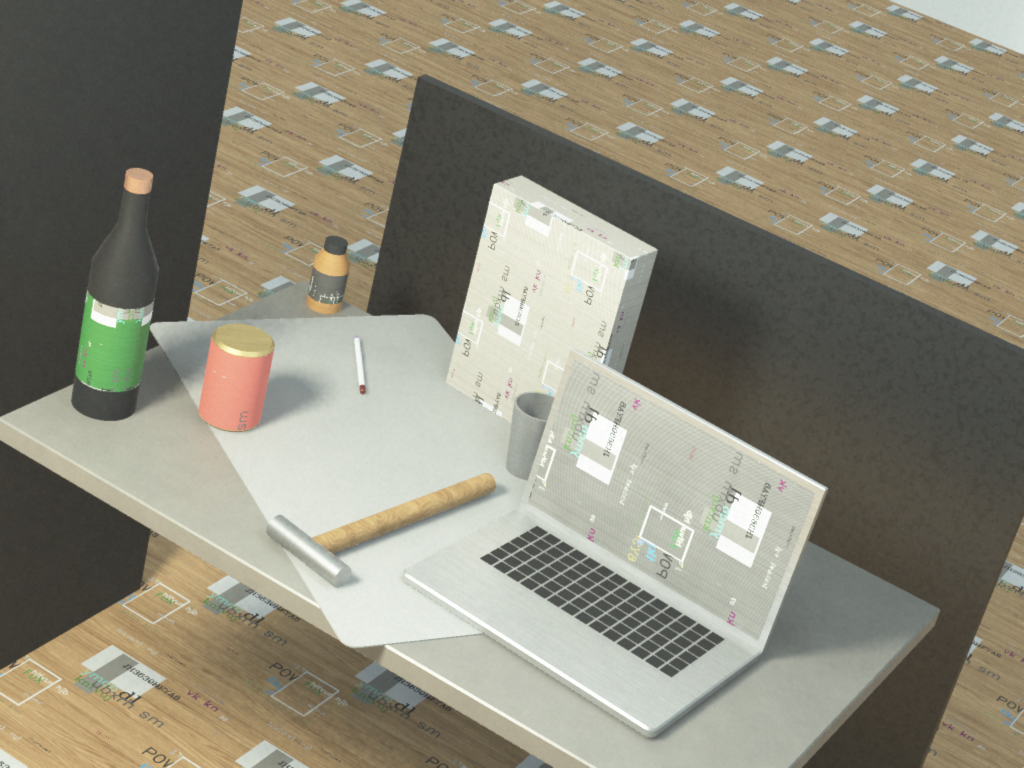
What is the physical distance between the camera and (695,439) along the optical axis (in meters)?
2.407

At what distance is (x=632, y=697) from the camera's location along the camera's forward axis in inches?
89.92

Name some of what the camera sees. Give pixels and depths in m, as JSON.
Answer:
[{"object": "can", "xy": [236, 377], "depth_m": 2.539}, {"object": "pen", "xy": [359, 365], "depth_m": 2.773}]

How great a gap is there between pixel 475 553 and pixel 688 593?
24.3cm

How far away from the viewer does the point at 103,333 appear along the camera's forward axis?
8.161 feet

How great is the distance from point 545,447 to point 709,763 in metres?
0.455

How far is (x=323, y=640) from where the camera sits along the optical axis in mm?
3329

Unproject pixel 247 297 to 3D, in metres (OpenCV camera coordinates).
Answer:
(-0.510, -0.167, 4.222)

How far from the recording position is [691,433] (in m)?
2.409

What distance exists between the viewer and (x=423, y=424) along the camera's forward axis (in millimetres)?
2696

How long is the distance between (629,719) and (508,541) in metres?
0.313

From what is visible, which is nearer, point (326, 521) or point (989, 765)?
point (326, 521)

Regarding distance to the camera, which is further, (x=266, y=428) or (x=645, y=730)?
(x=266, y=428)

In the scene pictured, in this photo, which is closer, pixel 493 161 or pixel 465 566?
pixel 465 566

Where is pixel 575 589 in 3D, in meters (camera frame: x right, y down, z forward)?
(0.071, 0.228, 2.433)

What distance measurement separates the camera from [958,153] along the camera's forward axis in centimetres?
580.4

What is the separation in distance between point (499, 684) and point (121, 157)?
93.8 centimetres

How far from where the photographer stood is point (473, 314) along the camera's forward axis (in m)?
2.738
